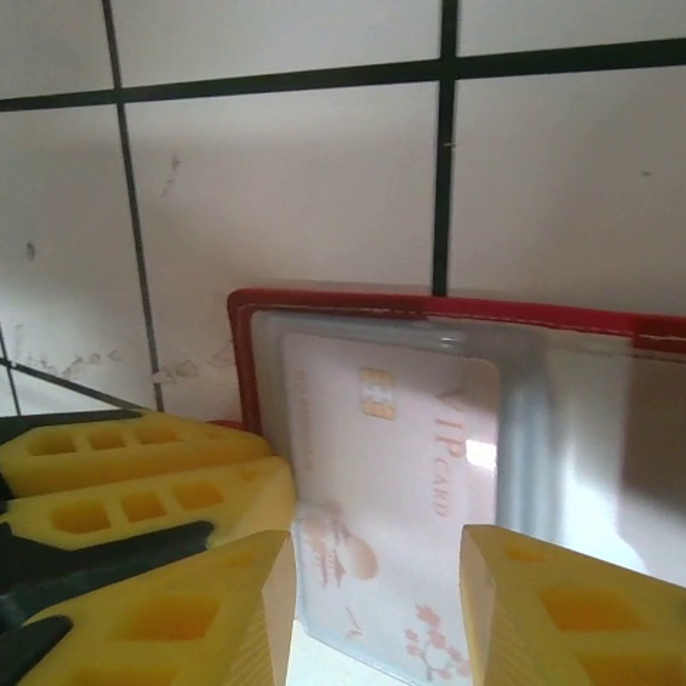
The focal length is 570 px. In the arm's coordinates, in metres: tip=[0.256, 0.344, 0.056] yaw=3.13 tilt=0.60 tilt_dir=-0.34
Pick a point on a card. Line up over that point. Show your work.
Card: pixel (395, 425)
Spot straight below the gripper: (462, 471)
Error right in the picture ≈ -0.017 m
Error up in the picture ≈ 0.008 m
Picture right, in the arm's axes = (cos(yaw), sin(yaw)) = (cos(3.13), sin(3.13)) = (-1.000, 0.012)
Picture up, in the arm's axes = (-sin(yaw), cos(yaw)) = (-0.012, -1.000)
Move = error right · picture right + error up · picture up = -0.017 · (-1.000, 0.012) + 0.008 · (-0.012, -1.000) = (0.017, -0.008) m
Target = tip + move = (0.256, 0.344) + (0.017, -0.008) = (0.273, 0.336) m
Distance to move = √(0.017² + (-0.008)²) = 0.019 m
Lined up already (within 0.02 m)? 0.019 < 0.02, so yes
